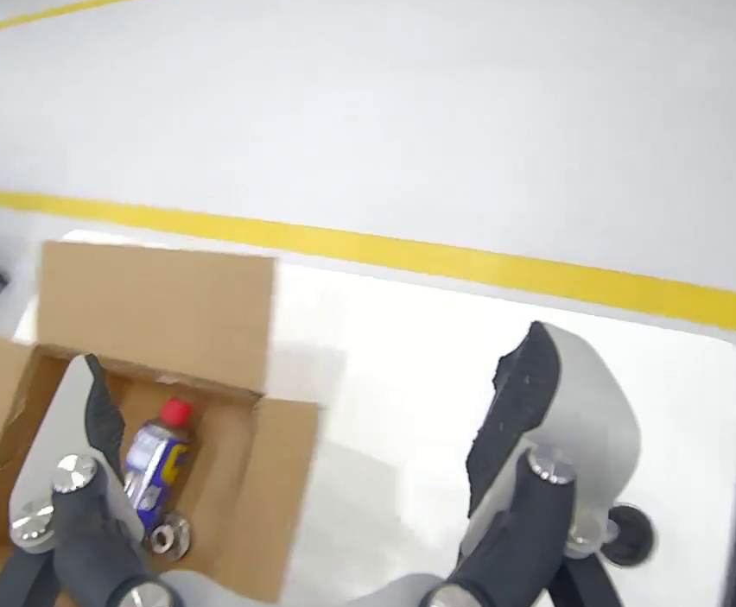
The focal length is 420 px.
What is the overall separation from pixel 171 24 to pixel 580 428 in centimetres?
270.0

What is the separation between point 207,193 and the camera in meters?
1.551

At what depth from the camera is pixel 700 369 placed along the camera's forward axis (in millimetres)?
432

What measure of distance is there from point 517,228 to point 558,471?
49.97 inches

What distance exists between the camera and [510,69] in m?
1.496

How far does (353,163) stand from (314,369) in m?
1.110

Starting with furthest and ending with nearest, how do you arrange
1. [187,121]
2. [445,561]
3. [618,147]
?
[187,121]
[618,147]
[445,561]

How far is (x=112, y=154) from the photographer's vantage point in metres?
1.763

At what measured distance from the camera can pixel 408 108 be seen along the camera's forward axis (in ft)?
4.988

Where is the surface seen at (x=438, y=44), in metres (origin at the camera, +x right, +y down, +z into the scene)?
(0.254, -0.968, 1.614)

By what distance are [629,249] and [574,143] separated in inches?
15.02

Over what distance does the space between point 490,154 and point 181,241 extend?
1114 millimetres

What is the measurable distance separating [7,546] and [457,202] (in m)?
1.300

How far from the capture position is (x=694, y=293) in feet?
3.597

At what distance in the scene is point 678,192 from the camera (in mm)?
1200

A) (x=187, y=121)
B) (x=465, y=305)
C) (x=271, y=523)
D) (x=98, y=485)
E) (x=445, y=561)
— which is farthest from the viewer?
(x=187, y=121)

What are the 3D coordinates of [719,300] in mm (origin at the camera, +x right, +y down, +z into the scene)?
(872, -8, 1079)

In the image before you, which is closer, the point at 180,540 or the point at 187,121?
the point at 180,540

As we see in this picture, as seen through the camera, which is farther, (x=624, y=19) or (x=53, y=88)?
(x=53, y=88)

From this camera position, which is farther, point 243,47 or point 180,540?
point 243,47

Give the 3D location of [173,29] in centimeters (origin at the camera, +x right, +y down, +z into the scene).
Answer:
(-100.2, -141.0, 204.5)

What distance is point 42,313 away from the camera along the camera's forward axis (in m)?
0.411

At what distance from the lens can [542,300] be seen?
3.811 feet
